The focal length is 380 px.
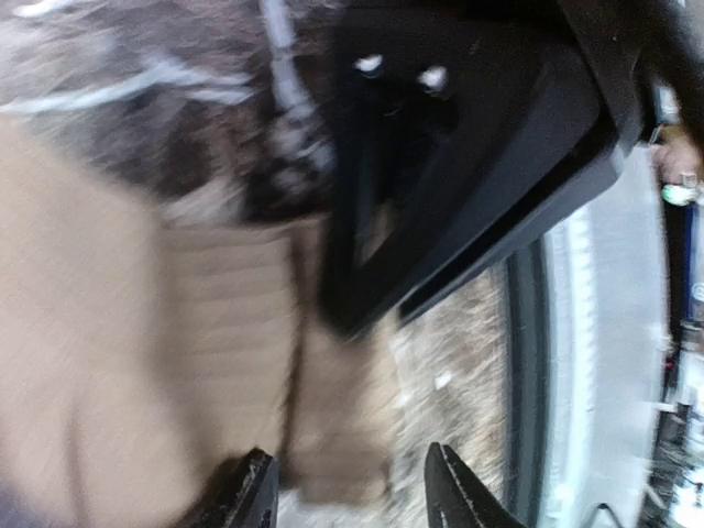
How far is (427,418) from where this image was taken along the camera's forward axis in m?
0.134

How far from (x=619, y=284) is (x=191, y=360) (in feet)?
1.094

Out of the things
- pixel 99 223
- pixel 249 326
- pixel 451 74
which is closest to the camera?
pixel 451 74

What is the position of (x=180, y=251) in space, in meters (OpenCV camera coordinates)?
(-0.041, -0.004, 0.089)

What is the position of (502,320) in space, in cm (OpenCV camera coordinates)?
(7.3, 2.5, 16.2)

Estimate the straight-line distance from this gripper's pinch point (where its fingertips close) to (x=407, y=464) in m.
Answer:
0.046

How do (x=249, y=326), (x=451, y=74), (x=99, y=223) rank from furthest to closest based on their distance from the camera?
(x=249, y=326), (x=99, y=223), (x=451, y=74)

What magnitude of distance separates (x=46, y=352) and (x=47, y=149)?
0.160 feet

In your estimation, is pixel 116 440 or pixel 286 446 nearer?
pixel 116 440

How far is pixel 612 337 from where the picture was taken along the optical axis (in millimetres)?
253

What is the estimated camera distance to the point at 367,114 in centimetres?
9.0

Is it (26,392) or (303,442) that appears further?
(303,442)

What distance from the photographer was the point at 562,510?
21.0cm

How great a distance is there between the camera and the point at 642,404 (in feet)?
1.168

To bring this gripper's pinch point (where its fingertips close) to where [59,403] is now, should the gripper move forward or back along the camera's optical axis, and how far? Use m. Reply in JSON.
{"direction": "back", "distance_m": 0.024}

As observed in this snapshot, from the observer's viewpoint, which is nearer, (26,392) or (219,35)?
(26,392)

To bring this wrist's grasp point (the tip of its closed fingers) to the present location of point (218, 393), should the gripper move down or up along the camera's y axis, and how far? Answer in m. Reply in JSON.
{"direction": "up", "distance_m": 0.020}

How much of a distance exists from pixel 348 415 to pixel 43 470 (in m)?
0.091

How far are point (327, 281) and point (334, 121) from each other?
1.59 inches

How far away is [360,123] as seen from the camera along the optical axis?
3.51 inches

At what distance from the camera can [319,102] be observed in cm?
11.3

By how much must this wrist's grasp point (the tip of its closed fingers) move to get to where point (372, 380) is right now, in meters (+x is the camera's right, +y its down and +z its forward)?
(0.007, -0.017, 0.027)

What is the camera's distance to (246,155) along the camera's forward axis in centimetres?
10.0

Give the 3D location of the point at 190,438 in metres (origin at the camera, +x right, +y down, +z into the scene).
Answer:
(-0.040, 0.045, 0.087)

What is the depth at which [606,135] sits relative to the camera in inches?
2.42

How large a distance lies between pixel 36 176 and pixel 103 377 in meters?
0.051
